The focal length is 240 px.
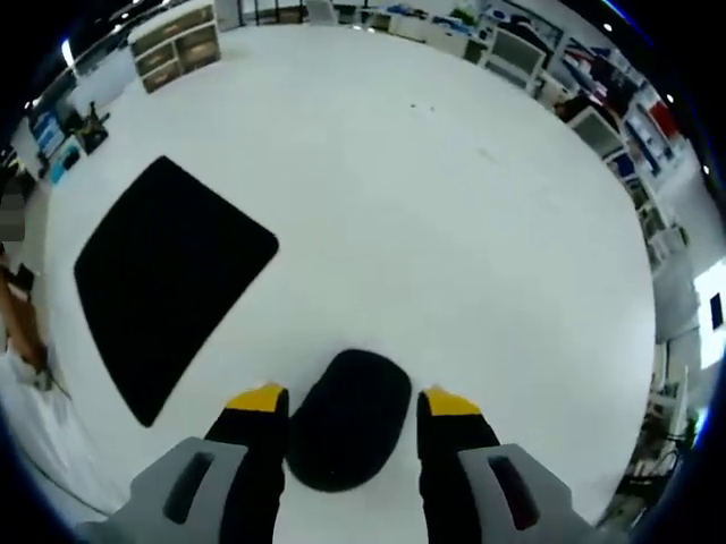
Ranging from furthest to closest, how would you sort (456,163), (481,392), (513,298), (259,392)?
1. (456,163)
2. (513,298)
3. (481,392)
4. (259,392)

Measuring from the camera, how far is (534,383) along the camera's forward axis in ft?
0.509

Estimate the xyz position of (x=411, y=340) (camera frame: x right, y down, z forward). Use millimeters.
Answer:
(37, 42, 162)

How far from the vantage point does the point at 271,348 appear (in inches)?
5.96

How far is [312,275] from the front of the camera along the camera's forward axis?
6.76 inches

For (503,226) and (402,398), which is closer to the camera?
(402,398)

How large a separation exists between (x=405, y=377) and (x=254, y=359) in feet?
0.329

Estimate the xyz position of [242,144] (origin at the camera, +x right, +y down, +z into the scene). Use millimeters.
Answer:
(-130, -154, 217)

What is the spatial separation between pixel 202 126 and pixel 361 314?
0.332 metres

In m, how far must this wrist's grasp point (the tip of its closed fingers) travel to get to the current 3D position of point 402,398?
0.020

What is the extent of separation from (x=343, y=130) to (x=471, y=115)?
0.747 feet

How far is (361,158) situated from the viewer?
0.715ft

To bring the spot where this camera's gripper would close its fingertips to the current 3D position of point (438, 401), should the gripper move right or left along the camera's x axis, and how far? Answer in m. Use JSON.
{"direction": "right", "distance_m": 0.024}

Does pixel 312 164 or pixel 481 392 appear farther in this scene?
pixel 312 164

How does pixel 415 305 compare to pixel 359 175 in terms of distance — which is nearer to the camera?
pixel 415 305

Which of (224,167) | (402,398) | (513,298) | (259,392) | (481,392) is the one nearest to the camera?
(259,392)

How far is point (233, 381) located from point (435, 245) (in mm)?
186

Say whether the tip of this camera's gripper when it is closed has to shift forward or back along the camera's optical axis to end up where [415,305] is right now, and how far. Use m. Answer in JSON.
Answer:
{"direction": "forward", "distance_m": 0.043}

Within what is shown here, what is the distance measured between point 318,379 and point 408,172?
200 mm

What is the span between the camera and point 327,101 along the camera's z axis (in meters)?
0.258

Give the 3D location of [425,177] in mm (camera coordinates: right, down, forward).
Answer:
(68, -103, 217)

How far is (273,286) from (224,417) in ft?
0.356

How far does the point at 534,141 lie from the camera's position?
0.296 metres

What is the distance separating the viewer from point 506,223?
209mm

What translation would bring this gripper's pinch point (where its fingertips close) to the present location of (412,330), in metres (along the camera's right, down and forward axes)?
(0.027, -0.020, 0.037)

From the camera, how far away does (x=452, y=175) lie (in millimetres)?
223

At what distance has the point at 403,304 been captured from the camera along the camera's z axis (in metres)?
0.170
